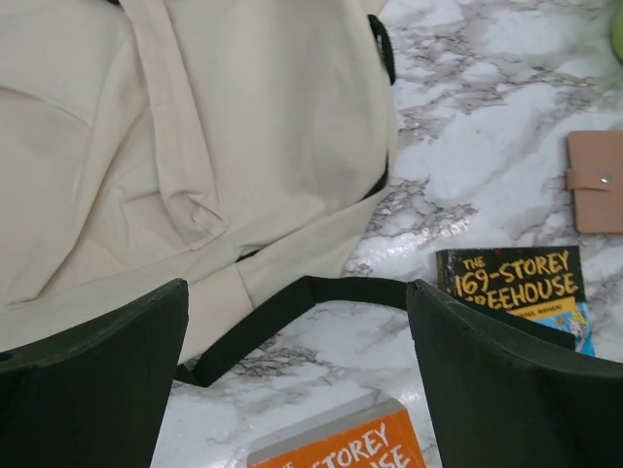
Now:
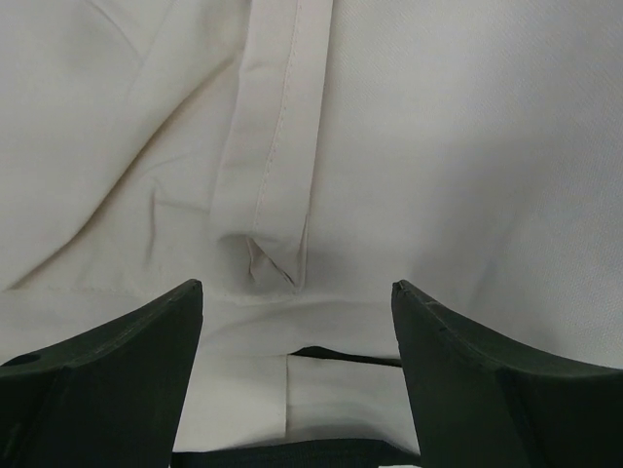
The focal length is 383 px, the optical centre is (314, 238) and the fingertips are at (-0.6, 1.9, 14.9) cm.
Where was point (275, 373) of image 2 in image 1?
[233, 277]
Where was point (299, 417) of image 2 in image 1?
[256, 295]
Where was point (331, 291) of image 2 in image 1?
[245, 217]
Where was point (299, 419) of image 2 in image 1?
[257, 296]
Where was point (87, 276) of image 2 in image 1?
[88, 271]
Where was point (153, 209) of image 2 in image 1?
[121, 208]
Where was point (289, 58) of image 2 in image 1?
[174, 99]
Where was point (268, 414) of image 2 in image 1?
[239, 302]
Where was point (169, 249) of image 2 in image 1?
[139, 234]
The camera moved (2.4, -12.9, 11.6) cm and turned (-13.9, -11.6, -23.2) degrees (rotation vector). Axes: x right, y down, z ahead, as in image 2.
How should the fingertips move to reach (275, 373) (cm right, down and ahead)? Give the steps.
Same point in image 1: (233, 277)
Lens distortion: small
Without the rotation = (233, 277) rotated by (13.9, 11.6, 23.2) degrees = (319, 167)
Disparity in y = 167 - 373 = -206 px
Pixels from centre = 167 - 238 = -71 px
Depth = (focal length * move down - pixels from centre * move ahead) / disparity = (383 * (-12.9) - (-71) * 11.6) / (-206) = (-4940.7 - (-823.6)) / (-206) = -4117.1 / (-206) = 20.0 cm
Right of the camera = (x - centre x) * depth / focal length = (275 - 314) * 20.0 / 383 = -2.0 cm
Down from the camera = (y - centre y) * depth / focal length = (373 - 238) * 20.0 / 383 = 7.0 cm
From the fingertips = (right, down, depth) - fingertips = (-2.0, 7.0, 20.0) - (-0.6, 1.9, 14.9) = (-1.4, 5.1, 5.1) cm
If I closed now, would that point be between the fingertips? no
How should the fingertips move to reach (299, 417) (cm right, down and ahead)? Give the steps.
Same point in image 1: (256, 295)
Lens distortion: small
Without the rotation = (256, 295) rotated by (13.9, 11.6, 23.2) degrees = (333, 192)
Disparity in y = 192 - 417 = -225 px
Pixels from centre = 192 - 238 = -46 px
Depth = (focal length * move down - pixels from centre * move ahead) / disparity = (383 * (-12.9) - (-46) * 11.6) / (-225) = (-4940.7 - (-533.6)) / (-225) = -4407.1 / (-225) = 19.6 cm
Right of the camera = (x - centre x) * depth / focal length = (299 - 314) * 19.6 / 383 = -0.8 cm
Down from the camera = (y - centre y) * depth / focal length = (417 - 238) * 19.6 / 383 = 9.2 cm
From the fingertips = (right, down, depth) - fingertips = (-0.8, 9.2, 19.6) - (-0.6, 1.9, 14.9) = (-0.2, 7.3, 4.7) cm
If I closed now, would that point be between the fingertips? no
